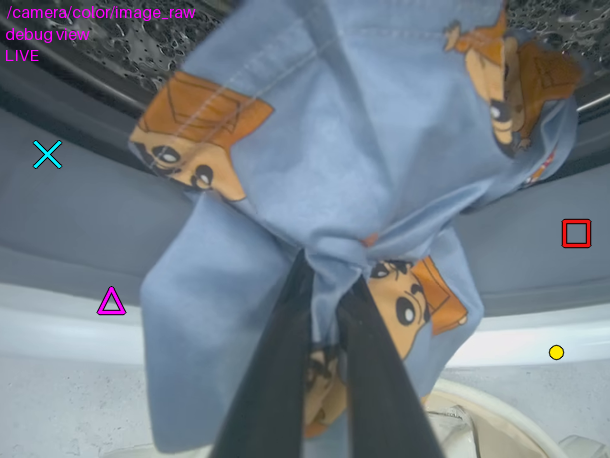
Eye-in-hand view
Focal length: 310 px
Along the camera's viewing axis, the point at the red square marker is 11.5 centimetres out.
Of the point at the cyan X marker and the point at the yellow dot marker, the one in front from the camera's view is the point at the cyan X marker.
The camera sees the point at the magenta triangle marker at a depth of 14.1 centimetres.
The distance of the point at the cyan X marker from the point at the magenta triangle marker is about 6.4 centimetres.
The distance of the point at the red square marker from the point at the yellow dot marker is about 8.3 centimetres.
